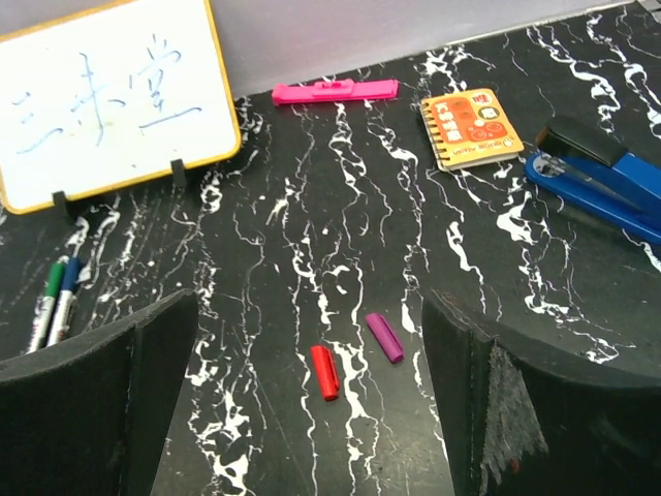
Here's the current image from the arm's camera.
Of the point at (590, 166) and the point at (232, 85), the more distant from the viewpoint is the point at (232, 85).
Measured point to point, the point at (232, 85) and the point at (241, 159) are 5.5 inches apart.
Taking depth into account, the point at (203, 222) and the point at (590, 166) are 14.5 inches apart.
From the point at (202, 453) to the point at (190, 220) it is 9.5 inches.
